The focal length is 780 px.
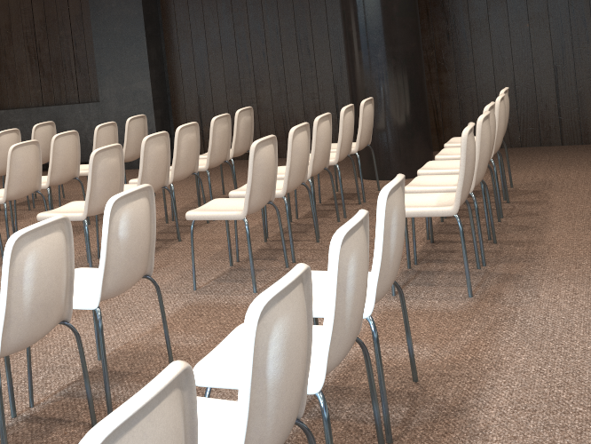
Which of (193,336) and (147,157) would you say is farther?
(147,157)

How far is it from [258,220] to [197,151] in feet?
2.56

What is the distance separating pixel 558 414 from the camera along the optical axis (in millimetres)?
3108

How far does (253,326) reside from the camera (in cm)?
177

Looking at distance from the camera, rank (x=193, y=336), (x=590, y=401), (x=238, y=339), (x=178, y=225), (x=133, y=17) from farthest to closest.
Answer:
1. (x=133, y=17)
2. (x=178, y=225)
3. (x=193, y=336)
4. (x=590, y=401)
5. (x=238, y=339)

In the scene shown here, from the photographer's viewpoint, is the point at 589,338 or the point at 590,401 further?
the point at 589,338

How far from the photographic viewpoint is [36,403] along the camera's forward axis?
3.56 meters

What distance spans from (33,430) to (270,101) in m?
7.16

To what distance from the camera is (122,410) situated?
50.9 inches

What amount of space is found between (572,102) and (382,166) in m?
2.52

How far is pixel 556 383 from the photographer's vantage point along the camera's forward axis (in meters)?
3.35

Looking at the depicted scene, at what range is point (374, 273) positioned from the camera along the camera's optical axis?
2.92 metres

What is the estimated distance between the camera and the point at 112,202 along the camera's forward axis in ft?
10.7

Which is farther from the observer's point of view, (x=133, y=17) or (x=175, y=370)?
(x=133, y=17)

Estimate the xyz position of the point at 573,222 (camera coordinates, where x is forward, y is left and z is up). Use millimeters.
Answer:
(5707, -1937, 17)

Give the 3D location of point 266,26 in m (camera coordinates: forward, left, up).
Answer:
(9.79, 0.36, 2.50)

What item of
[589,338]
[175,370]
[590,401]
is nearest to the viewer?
[175,370]

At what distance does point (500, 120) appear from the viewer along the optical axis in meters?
5.96

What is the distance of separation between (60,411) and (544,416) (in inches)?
76.2

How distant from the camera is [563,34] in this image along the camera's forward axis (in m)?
8.66

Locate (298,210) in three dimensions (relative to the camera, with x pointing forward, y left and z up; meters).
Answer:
(6.93, -0.03, 0.10)

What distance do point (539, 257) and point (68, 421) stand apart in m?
2.96

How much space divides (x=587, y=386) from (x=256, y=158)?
2203mm
